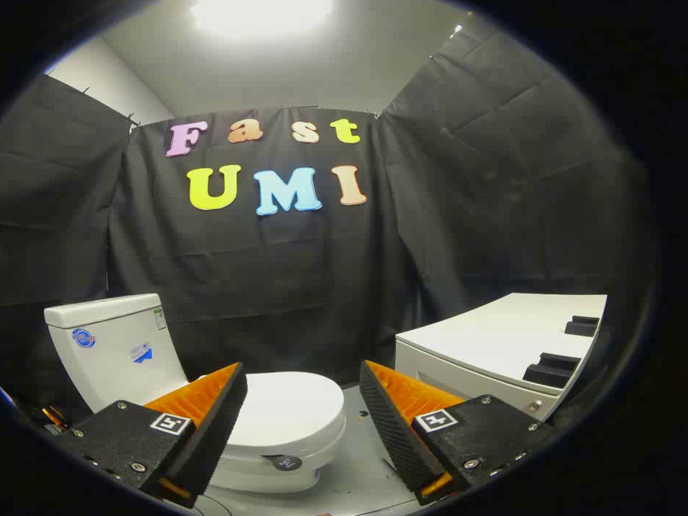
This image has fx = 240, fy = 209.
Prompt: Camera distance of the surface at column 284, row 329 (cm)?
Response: Roughly 113.0 cm from the viewpoint.

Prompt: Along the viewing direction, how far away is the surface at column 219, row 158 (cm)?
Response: 113.9 cm or so.

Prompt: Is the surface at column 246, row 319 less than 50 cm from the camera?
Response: No.

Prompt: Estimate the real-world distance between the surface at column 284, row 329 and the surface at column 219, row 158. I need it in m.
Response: The distance is about 1.161 m.

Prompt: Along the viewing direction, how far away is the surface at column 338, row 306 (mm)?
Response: That's 1251 mm.

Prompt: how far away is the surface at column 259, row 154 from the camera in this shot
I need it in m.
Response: Depth: 1.227 m.

